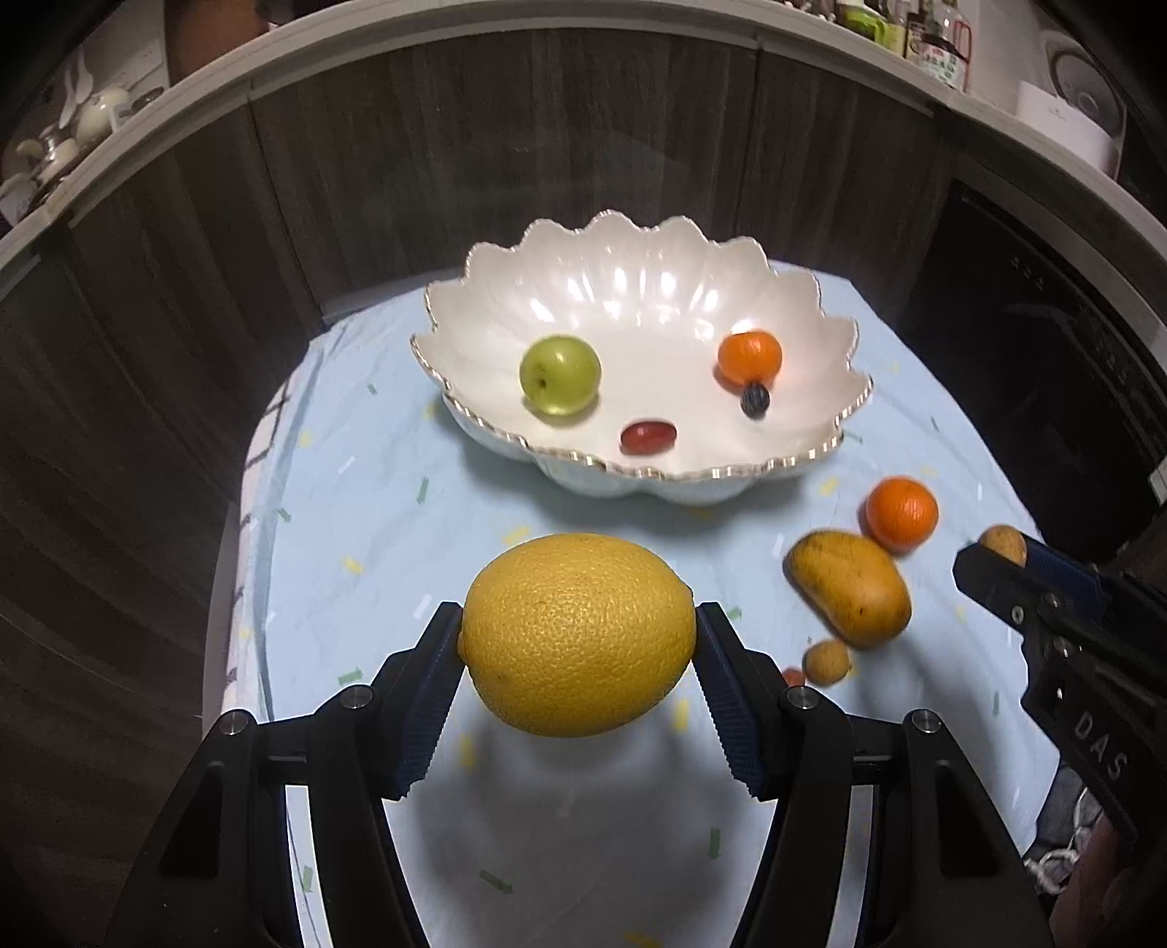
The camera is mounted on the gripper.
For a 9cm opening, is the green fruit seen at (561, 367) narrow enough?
Yes.

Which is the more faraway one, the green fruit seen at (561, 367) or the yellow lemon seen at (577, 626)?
green fruit

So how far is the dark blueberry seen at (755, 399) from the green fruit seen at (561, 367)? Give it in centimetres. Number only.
12.6

